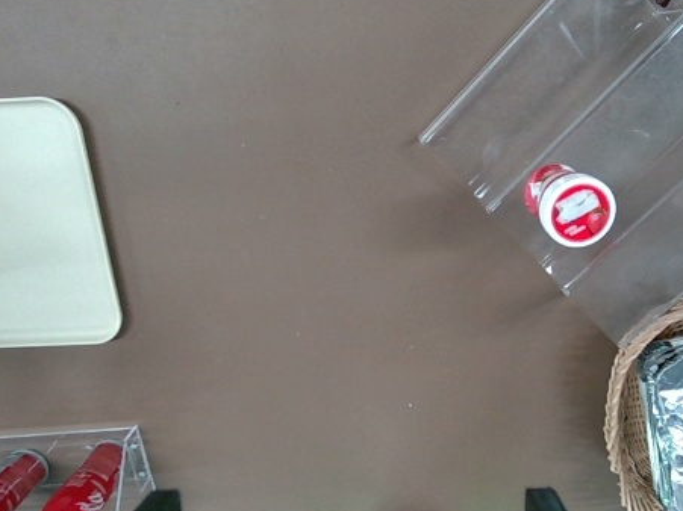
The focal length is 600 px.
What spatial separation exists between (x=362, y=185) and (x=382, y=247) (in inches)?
2.65

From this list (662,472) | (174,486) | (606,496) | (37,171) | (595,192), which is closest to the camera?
(595,192)

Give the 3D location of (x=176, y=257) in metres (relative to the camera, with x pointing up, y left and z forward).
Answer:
(-0.003, 0.171, 0.645)

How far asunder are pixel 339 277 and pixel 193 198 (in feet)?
0.551

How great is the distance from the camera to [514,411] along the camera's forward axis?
0.670m

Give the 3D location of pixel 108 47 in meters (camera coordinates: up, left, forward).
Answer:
(0.192, 0.214, 0.593)

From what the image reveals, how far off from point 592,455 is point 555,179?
412 mm

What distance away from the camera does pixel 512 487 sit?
70.9cm

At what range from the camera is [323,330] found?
656mm

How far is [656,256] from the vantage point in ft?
1.796

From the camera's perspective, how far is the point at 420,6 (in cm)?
56.0

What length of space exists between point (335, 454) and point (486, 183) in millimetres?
360

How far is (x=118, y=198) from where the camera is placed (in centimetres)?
63.3

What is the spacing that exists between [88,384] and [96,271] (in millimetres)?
141

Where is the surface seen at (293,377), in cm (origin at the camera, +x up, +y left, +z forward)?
(-13.7, 5.4, 67.6)

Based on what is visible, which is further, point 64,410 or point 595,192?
point 64,410

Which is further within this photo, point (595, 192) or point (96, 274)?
point (96, 274)

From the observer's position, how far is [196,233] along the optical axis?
2.087 ft

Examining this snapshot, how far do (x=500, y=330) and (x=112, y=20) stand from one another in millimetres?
485

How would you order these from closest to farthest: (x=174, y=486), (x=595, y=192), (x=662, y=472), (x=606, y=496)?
(x=595, y=192) → (x=662, y=472) → (x=606, y=496) → (x=174, y=486)

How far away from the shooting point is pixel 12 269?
0.665 meters

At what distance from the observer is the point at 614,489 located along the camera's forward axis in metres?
0.691

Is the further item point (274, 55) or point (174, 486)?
point (174, 486)
